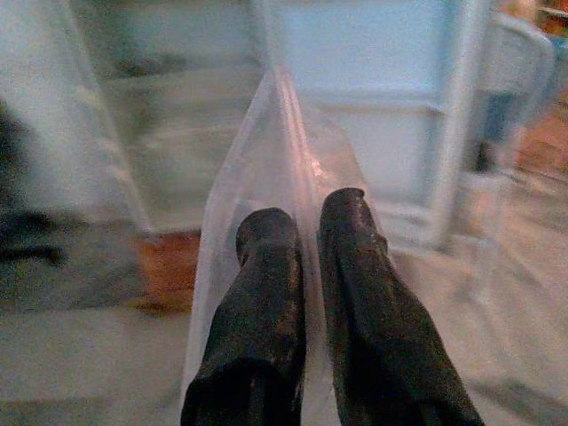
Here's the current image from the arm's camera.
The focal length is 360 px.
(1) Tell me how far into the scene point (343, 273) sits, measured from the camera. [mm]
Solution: roughly 68 mm
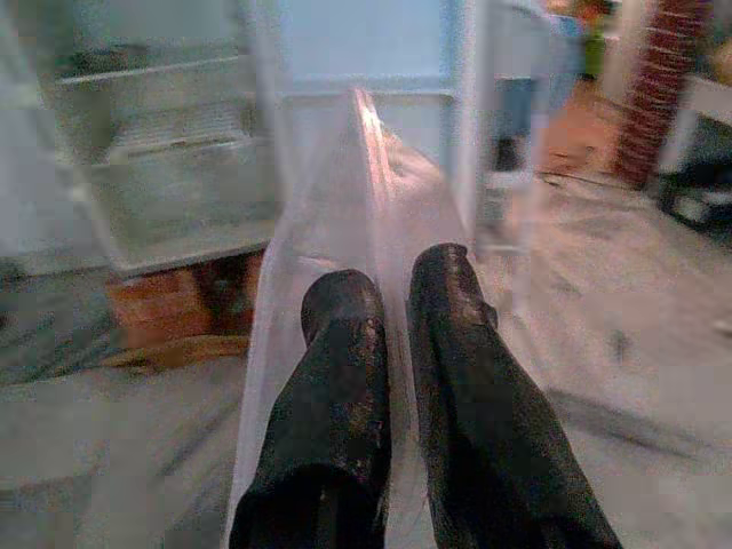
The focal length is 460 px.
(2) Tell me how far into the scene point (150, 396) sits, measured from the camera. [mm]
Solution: roughly 1049 mm
